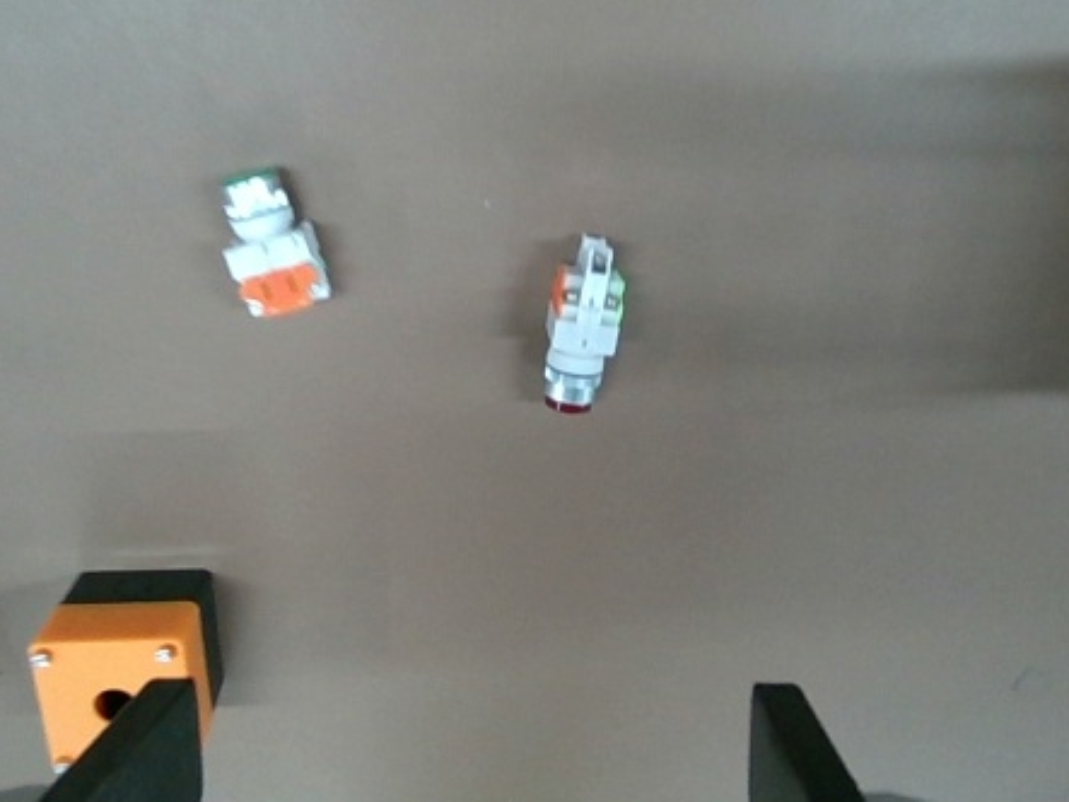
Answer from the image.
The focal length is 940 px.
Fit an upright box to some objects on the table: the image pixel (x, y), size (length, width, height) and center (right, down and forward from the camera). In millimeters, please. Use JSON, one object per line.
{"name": "white and orange toy", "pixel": [276, 262], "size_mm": [62, 40, 28], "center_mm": [-120, -74, 430]}
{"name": "white and orange toy", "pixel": [587, 300], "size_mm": [83, 34, 37], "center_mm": [21, -38, 454]}

